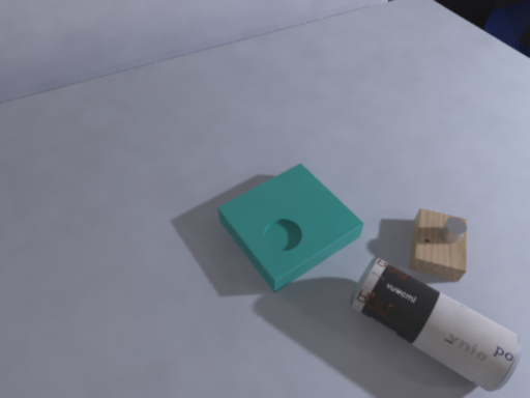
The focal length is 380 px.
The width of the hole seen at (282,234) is 4.0 cm.
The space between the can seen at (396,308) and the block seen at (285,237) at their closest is 3.9 cm.
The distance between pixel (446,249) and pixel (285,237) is 16.6 cm.
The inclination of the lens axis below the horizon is 51 deg.
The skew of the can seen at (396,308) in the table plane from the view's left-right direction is 36 deg.
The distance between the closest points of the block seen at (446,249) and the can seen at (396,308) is 2.9 cm.
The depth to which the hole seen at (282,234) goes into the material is 0.7 cm.
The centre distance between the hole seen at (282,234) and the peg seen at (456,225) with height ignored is 17.6 cm.
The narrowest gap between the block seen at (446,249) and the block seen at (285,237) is 5.6 cm.
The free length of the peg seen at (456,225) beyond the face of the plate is 1.8 cm.
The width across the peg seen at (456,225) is 2.1 cm.
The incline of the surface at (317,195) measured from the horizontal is 0 deg.
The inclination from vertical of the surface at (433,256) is 88 deg.
